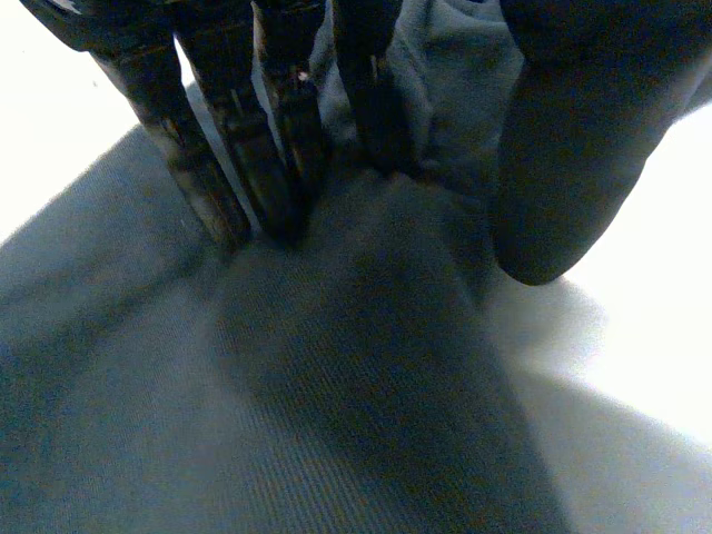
Along the viewing direction, how far away is the point at (78,91)? (Unit: centimeters) Just the number.
Answer: 54.0
What's the depth to the point at (91,119)? (Unit: centimeters) Just the number.
Answer: 55.2
Is distance camera to the point at (70,131) smaller than 130 cm? Return a boolean.
Answer: true
Depth estimate for the point at (28,20), please. (Unit: centimeters) Just the number.
Answer: 50.3
Looking at this photo, what's the depth of the point at (70,85)? (Unit: centimeters) Just the number.
Answer: 53.4
Can you tell if the point at (1,146) is more than 28 cm away from the camera? Return a boolean.
Answer: true
